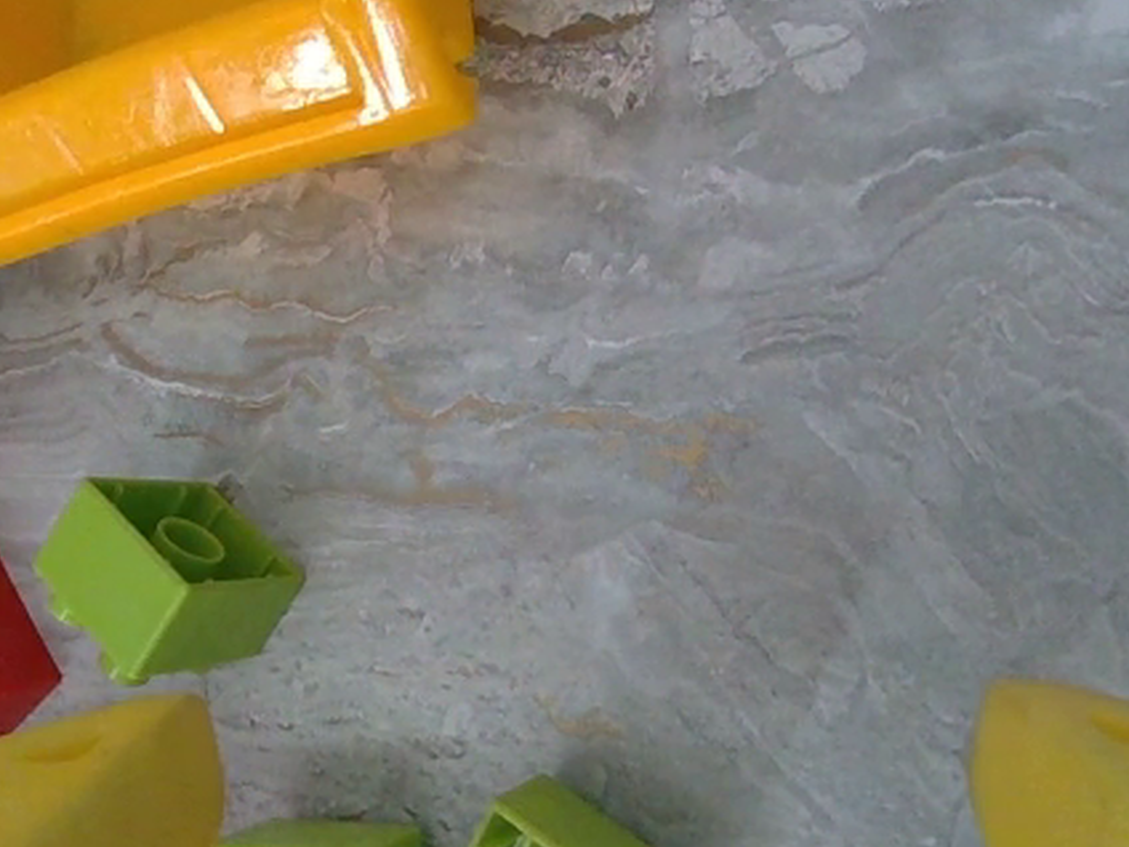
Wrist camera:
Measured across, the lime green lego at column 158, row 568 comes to 42 millimeters.
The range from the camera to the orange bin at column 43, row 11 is 232 millimeters.
